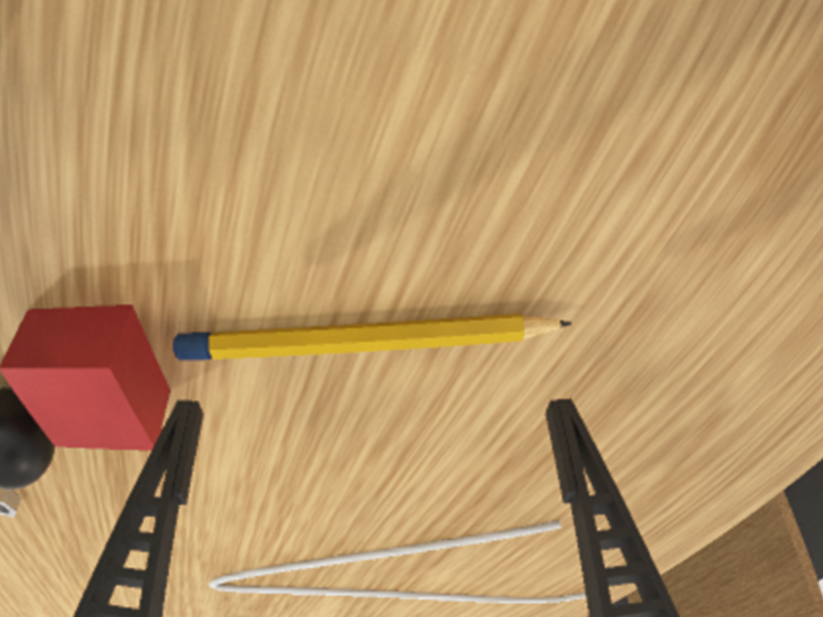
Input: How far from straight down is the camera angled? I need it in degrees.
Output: 45°
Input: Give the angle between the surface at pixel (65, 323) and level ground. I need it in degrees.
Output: 90°
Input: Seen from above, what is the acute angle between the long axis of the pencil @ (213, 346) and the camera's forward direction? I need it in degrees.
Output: 87°
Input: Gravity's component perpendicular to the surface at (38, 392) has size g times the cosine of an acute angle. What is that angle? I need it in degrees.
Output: 0°
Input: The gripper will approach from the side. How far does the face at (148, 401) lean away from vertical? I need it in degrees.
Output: 0°
